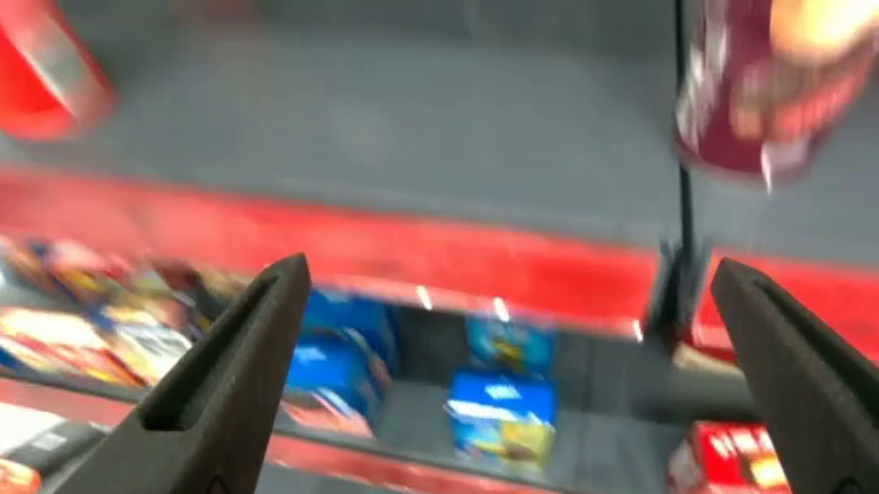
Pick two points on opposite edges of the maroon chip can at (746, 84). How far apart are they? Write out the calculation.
True span ~ 6.4 cm
Edges: (688, 67), (841, 112)
Span in pixels = sqrt((841 - 688)**2 + (112 - 67)**2) = 159 px
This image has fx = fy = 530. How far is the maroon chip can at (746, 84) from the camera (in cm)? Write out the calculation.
Depth = focal length * true span / span in pixels = 530 * 6.4 / 159 = 21.3 cm
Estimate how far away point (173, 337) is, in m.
0.545
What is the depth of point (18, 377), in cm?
63.3
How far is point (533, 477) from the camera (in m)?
0.576
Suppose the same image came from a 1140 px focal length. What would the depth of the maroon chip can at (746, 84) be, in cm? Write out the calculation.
Depth = focal length * true span / span in pixels = 1140 * 6.4 / 159 = 45.9 cm
